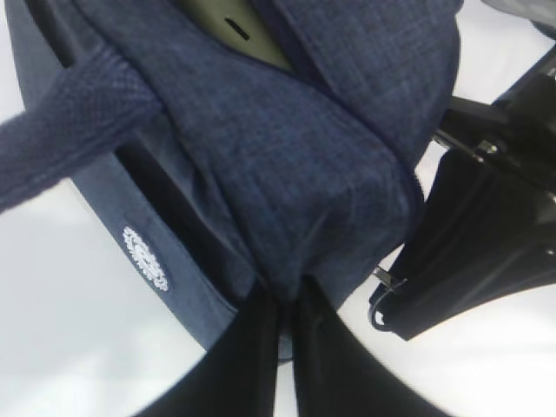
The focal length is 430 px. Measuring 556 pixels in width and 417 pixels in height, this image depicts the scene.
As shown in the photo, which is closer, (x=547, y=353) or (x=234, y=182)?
(x=234, y=182)

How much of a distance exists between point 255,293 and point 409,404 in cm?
4.7

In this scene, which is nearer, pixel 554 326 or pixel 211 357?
pixel 211 357

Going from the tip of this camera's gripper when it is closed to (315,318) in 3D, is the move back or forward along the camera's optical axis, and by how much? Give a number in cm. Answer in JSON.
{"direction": "back", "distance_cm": 2.9}

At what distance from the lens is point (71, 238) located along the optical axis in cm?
24.0

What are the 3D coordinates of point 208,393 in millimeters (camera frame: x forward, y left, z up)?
(66, 11, -31)

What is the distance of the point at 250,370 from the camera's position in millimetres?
73

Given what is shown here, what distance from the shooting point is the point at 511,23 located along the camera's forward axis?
36.2 cm

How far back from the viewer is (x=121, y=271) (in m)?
0.23

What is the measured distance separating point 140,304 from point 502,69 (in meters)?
0.31

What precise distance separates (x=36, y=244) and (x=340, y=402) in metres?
0.22

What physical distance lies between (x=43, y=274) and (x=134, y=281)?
0.05 metres

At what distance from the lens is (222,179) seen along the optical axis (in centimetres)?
9.6

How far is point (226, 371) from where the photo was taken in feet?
0.24

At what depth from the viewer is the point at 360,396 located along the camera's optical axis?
0.07m

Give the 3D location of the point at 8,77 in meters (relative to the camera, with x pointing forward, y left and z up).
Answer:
(0.286, 0.179, 0.077)

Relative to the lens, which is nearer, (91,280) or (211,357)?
(211,357)

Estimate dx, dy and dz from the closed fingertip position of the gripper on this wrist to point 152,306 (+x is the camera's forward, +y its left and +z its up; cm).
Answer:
(10.4, 6.8, -2.7)

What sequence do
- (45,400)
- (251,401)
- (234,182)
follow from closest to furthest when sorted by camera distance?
(251,401)
(234,182)
(45,400)

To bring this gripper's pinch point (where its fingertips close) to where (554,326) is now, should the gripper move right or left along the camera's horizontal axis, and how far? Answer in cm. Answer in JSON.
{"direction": "right", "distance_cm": 15.3}

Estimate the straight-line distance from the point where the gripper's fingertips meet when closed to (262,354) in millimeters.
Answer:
41

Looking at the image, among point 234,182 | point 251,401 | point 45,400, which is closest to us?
point 251,401

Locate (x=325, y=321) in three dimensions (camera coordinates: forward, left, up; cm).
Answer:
(9.1, -1.0, -2.7)

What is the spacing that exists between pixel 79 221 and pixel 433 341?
207mm

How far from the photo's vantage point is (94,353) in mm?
212

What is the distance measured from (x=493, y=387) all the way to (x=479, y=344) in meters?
0.02

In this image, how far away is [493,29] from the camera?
1.167ft
